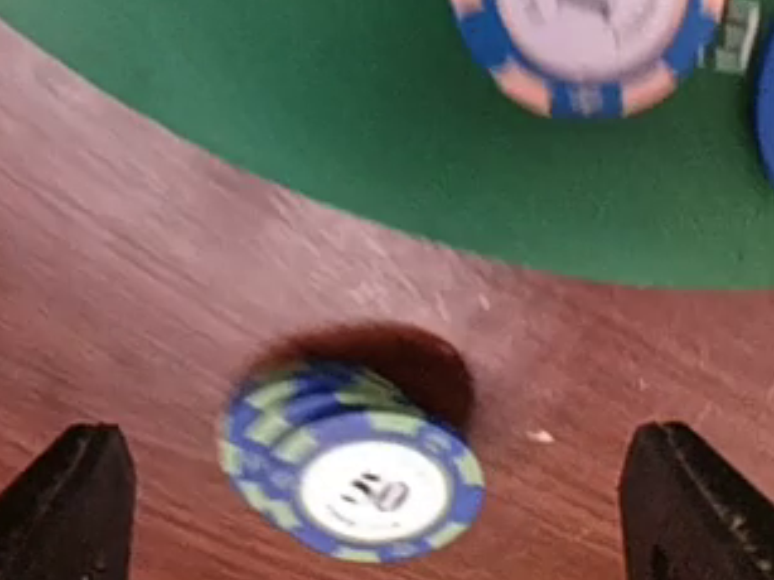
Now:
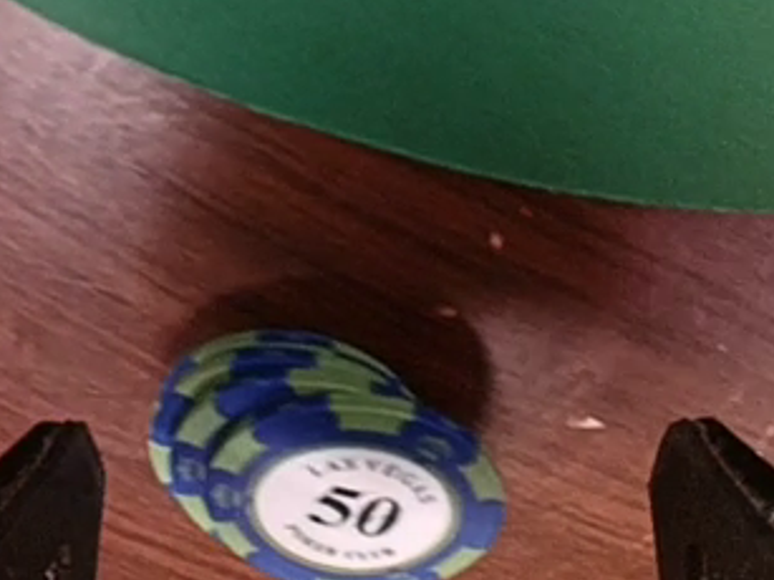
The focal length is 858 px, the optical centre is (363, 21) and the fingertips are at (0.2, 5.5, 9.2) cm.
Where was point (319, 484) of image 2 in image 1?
[353, 471]
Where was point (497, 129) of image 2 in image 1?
[490, 227]
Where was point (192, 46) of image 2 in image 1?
[284, 161]
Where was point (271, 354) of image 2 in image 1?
[321, 376]
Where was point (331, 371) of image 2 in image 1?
[364, 389]
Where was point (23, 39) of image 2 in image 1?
[157, 147]
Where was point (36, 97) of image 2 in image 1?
[161, 189]
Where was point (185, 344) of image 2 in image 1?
[251, 369]
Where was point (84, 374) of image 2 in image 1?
[168, 393]
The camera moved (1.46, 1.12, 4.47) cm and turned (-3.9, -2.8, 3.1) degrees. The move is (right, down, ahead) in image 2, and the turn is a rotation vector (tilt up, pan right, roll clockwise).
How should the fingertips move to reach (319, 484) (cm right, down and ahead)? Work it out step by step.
Same point in image 1: (353, 471)
Lens distortion: noticeable, but triangulation still works here
Without the rotation = (353, 471) rotated by (3.9, 2.8, -3.1) degrees = (417, 398)
Disparity in x = 417 - 319 = 98 px
Pixels from centre = 417 - 363 = 54 px
Depth = (focal length * move right - pixels from centre * move ahead) / disparity = (858 * 1.46 - 54 * 4.47) / 98 = (1252.68 - 241.38) / 98 = 1011.3 / 98 = 10.3 cm
Right of the camera ~ -0.6 cm
Down from the camera ~ 6.2 cm
From the fingertips = (right, down, depth) - fingertips = (-0.6, 6.2, 10.3) - (0.2, 5.5, 9.2) = (-0.8, 0.7, 1.1) cm
Would closing now pinch that exact spot? maybe
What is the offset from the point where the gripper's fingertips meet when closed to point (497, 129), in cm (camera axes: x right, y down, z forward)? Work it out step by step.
Same point in image 1: (490, 227)
Lens distortion: too large to triangulate
Estimated depth ~ 9.8 cm
Right of the camera = (x - centre x) * depth / focal length = (497 - 363) * 9.8 / 858 = 1.5 cm
Down from the camera = (y - centre y) * depth / focal length = (129 - 21) * 9.8 / 858 = 1.2 cm
From the fingertips = (right, down, depth) - fingertips = (1.5, 1.2, 9.8) - (0.2, 5.5, 9.2) = (1.3, -4.3, 0.6) cm
Would closing now pinch that exact spot? no
